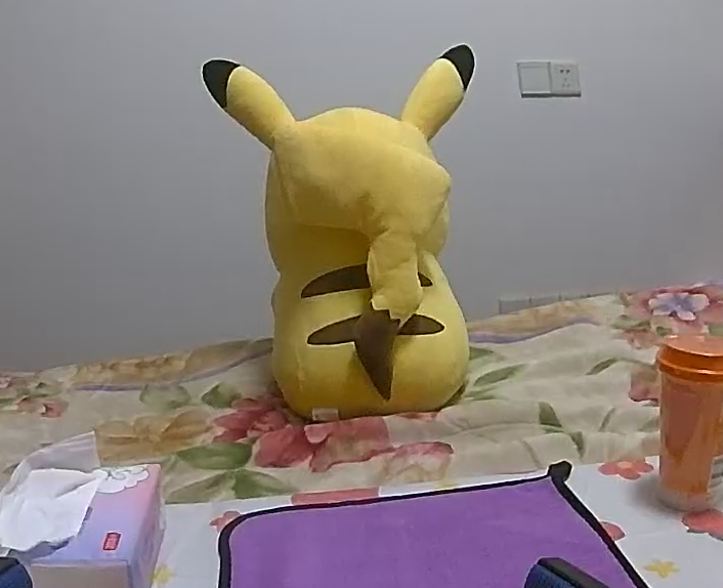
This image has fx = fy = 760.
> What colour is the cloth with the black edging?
The cloth is purple.
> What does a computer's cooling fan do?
It moves air to carry heat away from the computer's parts.
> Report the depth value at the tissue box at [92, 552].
The depth is 450 mm.
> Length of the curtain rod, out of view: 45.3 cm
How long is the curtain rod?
45.3 cm
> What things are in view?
Plush toy, tissues, lidded cup, cloth, floral bedding, wall sockets
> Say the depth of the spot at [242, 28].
1743 mm or so.
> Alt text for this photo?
A plush toy sits facing away on floral bedding, with a cloth, tissues and a lidded cup in front.
